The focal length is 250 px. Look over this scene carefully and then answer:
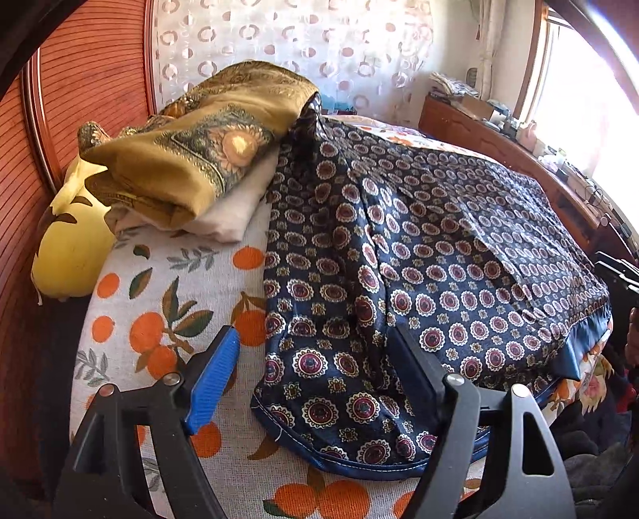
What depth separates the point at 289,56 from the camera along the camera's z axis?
1.336 m

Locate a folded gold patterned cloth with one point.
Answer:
(192, 148)

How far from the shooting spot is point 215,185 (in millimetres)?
139

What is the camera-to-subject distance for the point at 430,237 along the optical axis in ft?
0.567

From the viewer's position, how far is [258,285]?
14.0 centimetres

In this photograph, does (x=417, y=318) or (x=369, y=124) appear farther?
(x=369, y=124)

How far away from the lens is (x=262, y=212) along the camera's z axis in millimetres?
181

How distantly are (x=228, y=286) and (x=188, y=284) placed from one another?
0.026m

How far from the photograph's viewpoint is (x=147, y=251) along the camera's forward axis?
14.7 centimetres

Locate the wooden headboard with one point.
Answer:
(80, 80)

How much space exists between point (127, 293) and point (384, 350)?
0.509ft

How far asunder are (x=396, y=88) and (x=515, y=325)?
7.188 ft

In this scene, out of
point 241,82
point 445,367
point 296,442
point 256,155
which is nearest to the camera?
point 296,442

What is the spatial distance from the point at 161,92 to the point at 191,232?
2103mm

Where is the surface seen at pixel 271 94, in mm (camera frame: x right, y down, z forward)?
(-46, -190, 218)

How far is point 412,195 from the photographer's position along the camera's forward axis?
20.2 centimetres

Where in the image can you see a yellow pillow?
(68, 252)

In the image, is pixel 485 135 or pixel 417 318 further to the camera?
pixel 485 135

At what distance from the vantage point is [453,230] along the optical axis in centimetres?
17.4

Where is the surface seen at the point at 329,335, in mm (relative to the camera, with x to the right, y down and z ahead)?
(8, 33, 119)
